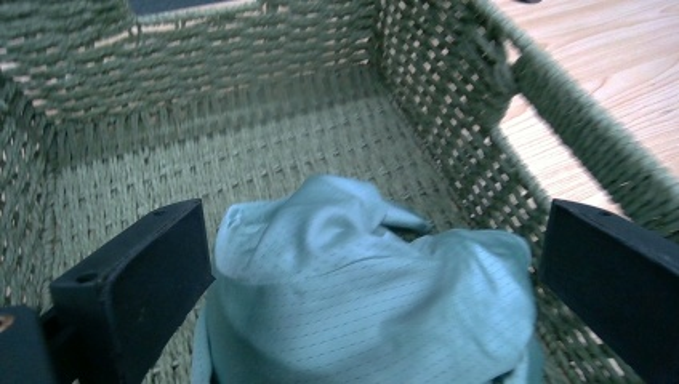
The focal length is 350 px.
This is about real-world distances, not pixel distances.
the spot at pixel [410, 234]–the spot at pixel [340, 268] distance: 8.9 centimetres
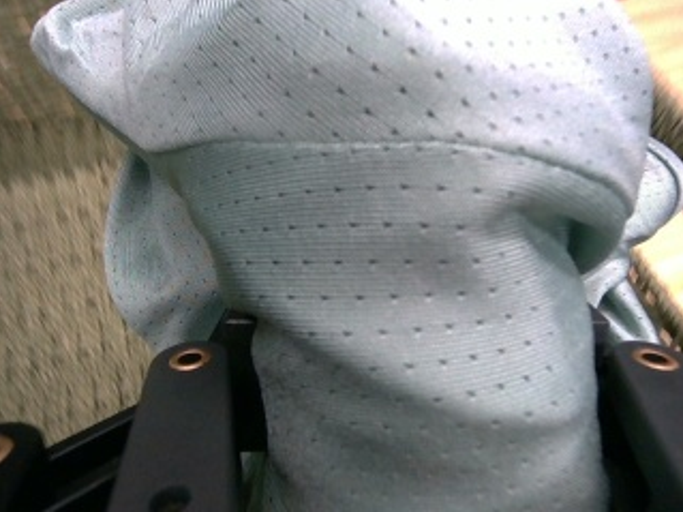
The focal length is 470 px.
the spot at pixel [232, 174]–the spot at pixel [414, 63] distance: 2.9 centimetres
